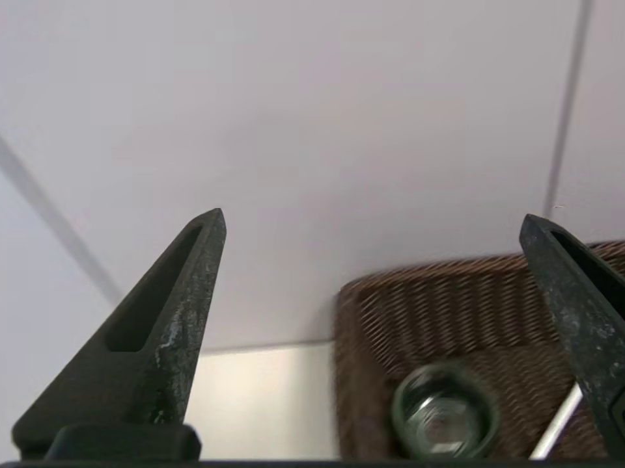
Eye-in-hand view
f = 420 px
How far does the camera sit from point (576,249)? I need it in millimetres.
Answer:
approx. 98mm
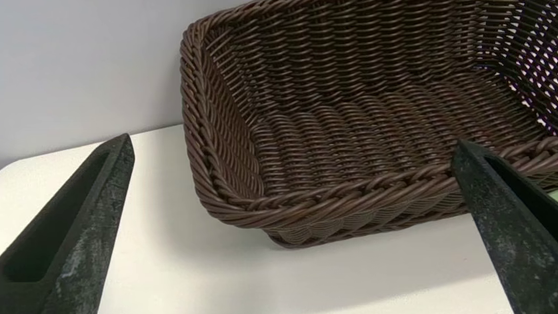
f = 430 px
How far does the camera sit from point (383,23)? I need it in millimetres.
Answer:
approx. 355mm
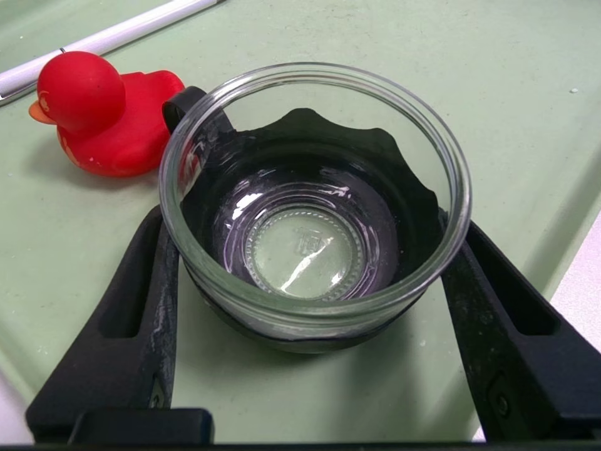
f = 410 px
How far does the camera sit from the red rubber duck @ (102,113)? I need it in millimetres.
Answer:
approx. 132mm
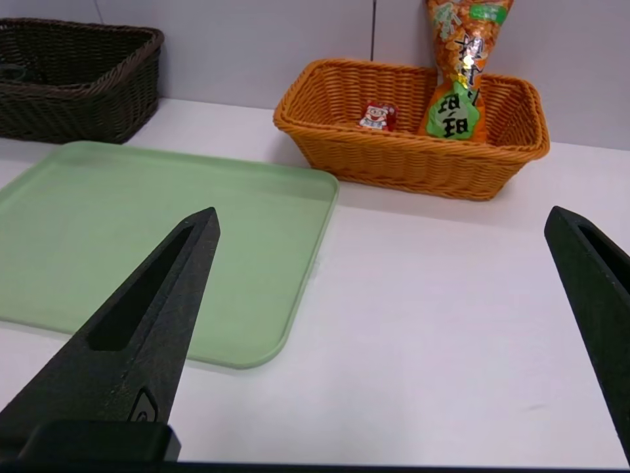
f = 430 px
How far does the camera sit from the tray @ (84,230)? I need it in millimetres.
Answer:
approx. 471mm
